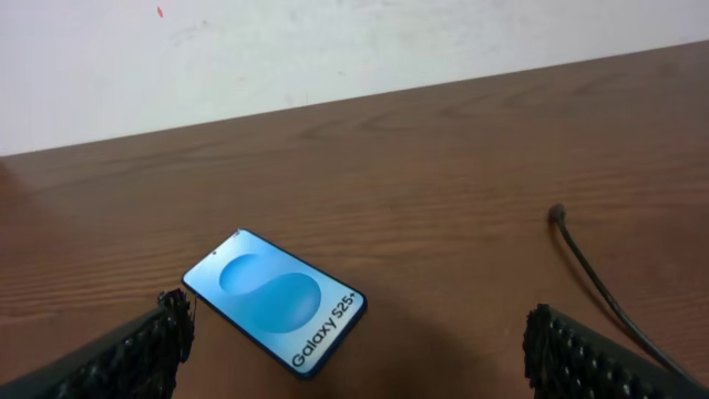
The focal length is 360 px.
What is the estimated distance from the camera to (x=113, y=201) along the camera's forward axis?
45.0cm

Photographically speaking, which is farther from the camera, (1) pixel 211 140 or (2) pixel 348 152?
(1) pixel 211 140

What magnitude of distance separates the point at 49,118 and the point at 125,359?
670 millimetres

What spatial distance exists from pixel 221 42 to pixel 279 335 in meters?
0.437

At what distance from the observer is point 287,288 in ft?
0.973

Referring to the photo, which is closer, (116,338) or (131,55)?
(116,338)

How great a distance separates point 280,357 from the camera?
9.88 inches

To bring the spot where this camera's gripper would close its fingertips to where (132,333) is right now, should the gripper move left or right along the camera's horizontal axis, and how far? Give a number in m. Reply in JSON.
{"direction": "left", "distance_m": 0.048}

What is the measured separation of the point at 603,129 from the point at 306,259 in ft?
1.262

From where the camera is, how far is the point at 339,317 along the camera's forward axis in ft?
0.881

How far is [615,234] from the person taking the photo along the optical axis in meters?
0.305

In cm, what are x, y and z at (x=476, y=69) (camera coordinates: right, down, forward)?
(19.4, -21.2, 58.2)

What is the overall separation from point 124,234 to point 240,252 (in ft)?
0.525

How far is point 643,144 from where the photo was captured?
39.7cm

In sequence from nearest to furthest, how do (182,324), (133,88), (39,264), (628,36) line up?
(182,324), (39,264), (133,88), (628,36)

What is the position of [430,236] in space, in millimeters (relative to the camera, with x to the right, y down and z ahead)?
(67, 34, 332)

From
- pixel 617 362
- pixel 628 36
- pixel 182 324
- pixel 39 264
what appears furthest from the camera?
pixel 628 36

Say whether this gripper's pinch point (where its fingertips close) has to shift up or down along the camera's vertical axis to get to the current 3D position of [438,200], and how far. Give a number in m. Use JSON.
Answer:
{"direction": "up", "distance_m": 0.034}

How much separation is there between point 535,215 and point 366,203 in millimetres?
164

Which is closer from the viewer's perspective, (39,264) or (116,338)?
(116,338)

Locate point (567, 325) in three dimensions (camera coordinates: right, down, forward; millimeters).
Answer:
(48, 28, 81)

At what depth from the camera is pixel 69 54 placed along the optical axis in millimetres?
508

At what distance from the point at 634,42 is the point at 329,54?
503 mm

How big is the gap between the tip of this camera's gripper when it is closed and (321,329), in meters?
0.180

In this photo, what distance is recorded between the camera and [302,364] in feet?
0.803

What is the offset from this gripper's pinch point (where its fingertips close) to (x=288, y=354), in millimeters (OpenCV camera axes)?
(-47, 74, 156)

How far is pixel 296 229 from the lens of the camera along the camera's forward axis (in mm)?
363
